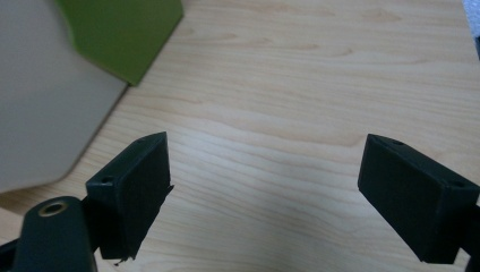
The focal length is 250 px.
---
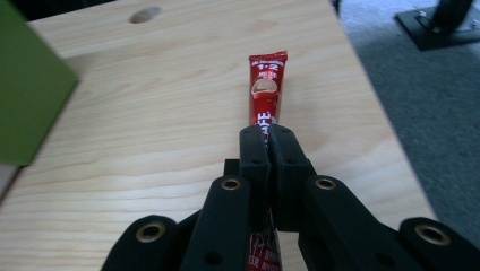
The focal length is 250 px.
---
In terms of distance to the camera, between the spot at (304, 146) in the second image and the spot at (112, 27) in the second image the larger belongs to the spot at (112, 27) in the second image.
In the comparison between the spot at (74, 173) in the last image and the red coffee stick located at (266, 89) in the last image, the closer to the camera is the red coffee stick located at (266, 89) in the last image.
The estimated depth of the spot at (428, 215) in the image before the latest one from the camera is 0.063 m.
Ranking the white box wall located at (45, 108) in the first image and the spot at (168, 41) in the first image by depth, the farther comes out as the spot at (168, 41) in the first image.
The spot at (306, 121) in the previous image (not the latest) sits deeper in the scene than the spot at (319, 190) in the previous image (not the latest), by 0.030 m.
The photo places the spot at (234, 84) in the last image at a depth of 0.226 m.
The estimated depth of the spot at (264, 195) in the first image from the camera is 0.168 m.
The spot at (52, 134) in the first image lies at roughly 0.164 m from the camera.
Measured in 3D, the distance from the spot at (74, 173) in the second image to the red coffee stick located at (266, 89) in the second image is 0.172 m.
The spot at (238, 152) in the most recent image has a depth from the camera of 0.179 m.
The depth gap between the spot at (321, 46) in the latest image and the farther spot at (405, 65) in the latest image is 0.816 m.
